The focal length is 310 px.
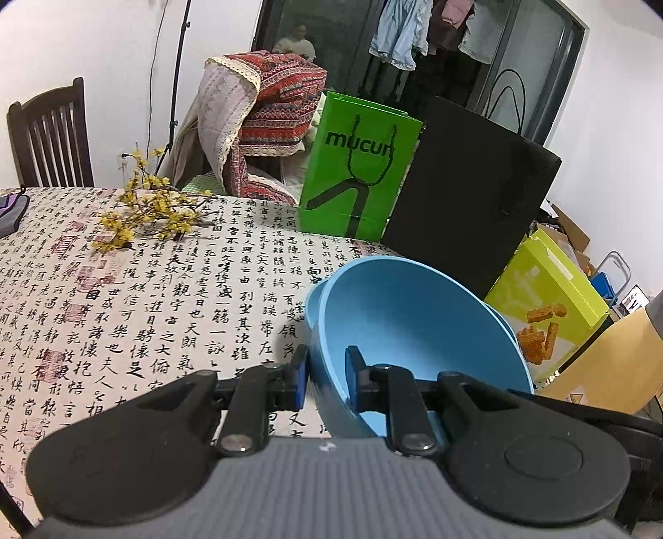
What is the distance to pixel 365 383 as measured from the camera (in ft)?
0.34

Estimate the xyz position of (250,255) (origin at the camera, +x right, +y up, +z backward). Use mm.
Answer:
(-139, 36, -533)

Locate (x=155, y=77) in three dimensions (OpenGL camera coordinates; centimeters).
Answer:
(-94.6, 107.6, -122.5)

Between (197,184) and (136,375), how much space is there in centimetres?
83.8

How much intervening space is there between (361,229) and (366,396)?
561mm

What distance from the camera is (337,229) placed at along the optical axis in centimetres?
63.3

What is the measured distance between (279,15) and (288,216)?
1.59 m

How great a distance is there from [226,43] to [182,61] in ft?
0.87

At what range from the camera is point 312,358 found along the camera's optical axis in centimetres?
13.8

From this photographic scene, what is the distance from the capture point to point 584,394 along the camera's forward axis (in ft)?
0.97

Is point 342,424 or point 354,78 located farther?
point 354,78

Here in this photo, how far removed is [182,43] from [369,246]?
4.978 ft

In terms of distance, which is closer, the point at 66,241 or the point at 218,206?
the point at 66,241

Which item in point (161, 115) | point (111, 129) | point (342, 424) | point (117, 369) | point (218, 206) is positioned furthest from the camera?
point (161, 115)

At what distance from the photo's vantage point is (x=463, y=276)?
1.968 ft

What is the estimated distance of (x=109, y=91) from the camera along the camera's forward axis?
3.230 feet

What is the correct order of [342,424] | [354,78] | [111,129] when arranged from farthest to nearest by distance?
[354,78]
[111,129]
[342,424]

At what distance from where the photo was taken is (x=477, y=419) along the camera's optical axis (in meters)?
0.06

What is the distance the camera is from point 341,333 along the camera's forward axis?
19.9 cm

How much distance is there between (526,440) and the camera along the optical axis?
0.05 meters

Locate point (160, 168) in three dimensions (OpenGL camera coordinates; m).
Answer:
(-1.008, 0.640, -1.573)
